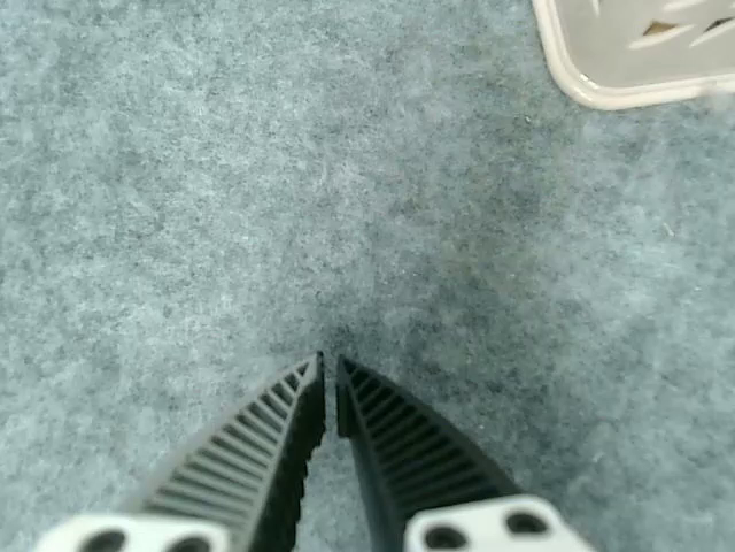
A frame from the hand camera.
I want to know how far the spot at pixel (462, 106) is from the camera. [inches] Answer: 6.7 inches
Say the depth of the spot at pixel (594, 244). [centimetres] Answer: 16.8 centimetres
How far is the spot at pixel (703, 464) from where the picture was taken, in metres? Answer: 0.163 metres
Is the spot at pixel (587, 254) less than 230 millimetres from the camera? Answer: yes
